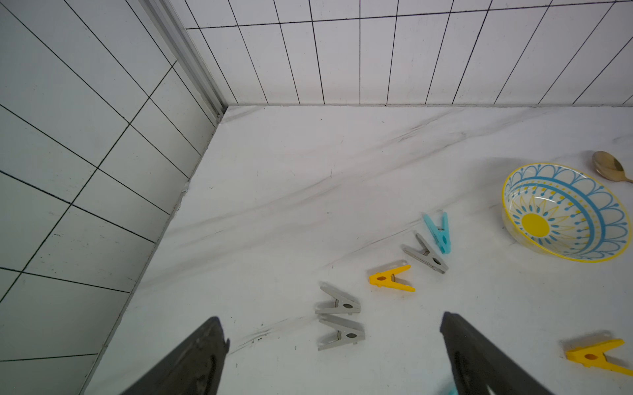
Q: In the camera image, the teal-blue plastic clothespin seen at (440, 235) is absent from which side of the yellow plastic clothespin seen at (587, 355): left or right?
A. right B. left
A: A.
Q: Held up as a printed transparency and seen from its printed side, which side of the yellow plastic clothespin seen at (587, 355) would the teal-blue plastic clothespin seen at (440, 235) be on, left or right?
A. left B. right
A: A.
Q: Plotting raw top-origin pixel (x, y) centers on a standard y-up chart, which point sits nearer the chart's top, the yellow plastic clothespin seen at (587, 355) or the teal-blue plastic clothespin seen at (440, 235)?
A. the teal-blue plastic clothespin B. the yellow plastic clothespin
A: B.
